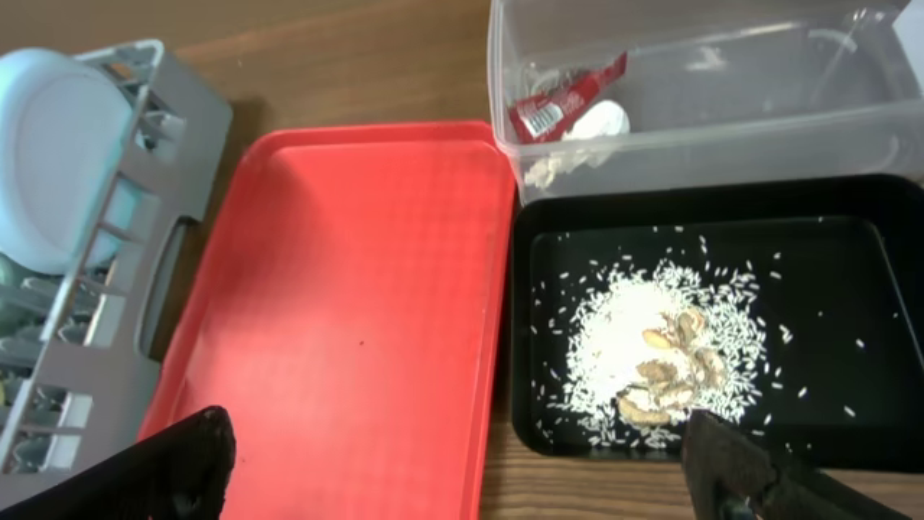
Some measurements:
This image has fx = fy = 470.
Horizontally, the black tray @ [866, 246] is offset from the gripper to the right.
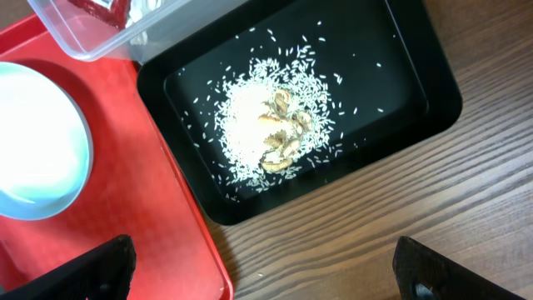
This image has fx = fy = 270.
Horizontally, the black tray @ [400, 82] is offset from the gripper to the right.
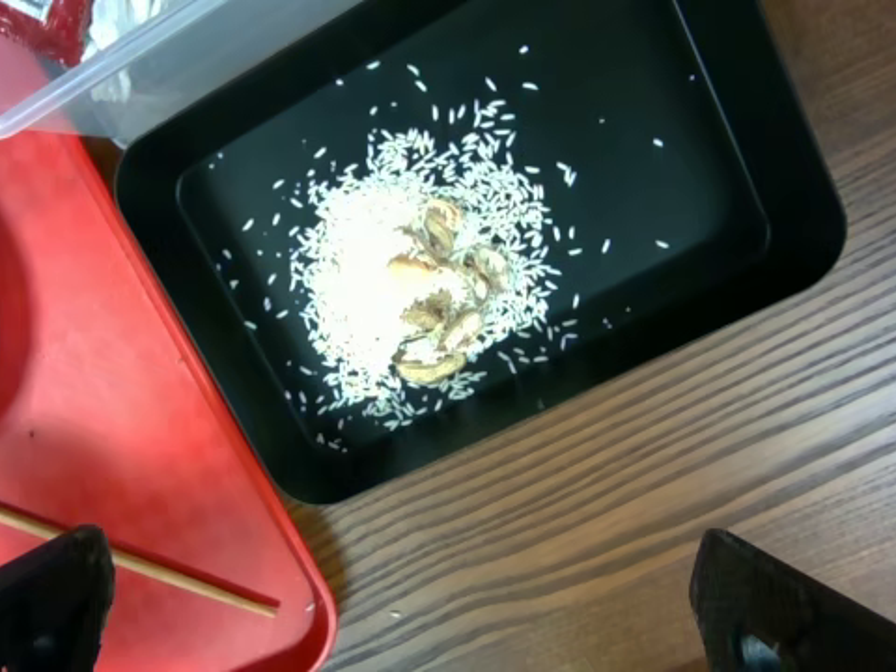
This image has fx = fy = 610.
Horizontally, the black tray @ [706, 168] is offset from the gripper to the right.
